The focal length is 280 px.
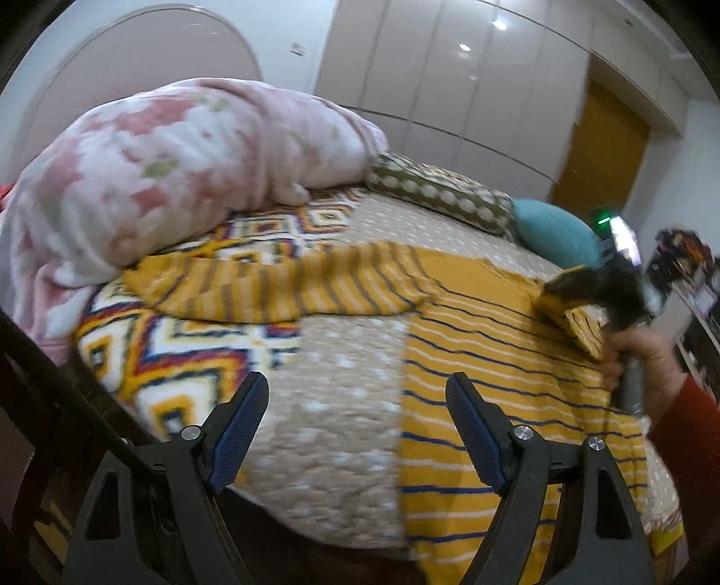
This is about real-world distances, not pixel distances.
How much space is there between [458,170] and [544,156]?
2.503ft

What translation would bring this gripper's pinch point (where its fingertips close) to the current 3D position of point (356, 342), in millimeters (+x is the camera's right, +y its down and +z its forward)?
(-2, 6, 149)

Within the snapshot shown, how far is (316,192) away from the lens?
655mm

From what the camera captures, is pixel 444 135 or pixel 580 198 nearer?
pixel 444 135

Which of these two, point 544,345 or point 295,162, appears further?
point 295,162

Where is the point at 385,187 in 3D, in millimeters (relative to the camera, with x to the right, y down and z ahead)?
(73, -302, 687)

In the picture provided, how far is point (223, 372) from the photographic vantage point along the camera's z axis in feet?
0.700

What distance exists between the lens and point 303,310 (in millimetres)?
295

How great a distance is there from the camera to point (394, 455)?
186 mm

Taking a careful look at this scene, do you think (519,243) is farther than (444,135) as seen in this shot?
No

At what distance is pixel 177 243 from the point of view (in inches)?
13.79

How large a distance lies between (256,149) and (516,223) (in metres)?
0.629

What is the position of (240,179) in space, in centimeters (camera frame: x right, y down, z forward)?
(-19.0, -19.6, 38.7)

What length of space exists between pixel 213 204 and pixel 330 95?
7.067 feet

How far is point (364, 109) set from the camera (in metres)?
1.850

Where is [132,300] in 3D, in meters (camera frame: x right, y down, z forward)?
(-0.256, -0.002, 0.238)

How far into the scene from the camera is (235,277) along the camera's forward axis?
31.0 centimetres

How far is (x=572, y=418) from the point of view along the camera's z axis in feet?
0.768

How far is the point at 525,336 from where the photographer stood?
1.131 feet

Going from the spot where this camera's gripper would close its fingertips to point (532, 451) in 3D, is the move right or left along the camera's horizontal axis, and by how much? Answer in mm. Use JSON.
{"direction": "right", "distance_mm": 51}

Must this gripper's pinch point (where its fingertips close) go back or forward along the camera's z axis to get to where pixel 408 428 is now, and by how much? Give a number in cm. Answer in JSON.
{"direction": "forward", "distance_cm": 7.0}

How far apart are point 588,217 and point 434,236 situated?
297.4cm

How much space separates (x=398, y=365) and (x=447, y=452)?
0.102 m

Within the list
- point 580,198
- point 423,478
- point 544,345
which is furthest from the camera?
point 580,198

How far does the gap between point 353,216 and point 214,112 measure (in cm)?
34.0

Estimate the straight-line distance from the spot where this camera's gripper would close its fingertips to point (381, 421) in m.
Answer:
0.099

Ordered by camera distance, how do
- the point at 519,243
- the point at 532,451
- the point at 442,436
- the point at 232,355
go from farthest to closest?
the point at 519,243 > the point at 232,355 > the point at 442,436 > the point at 532,451
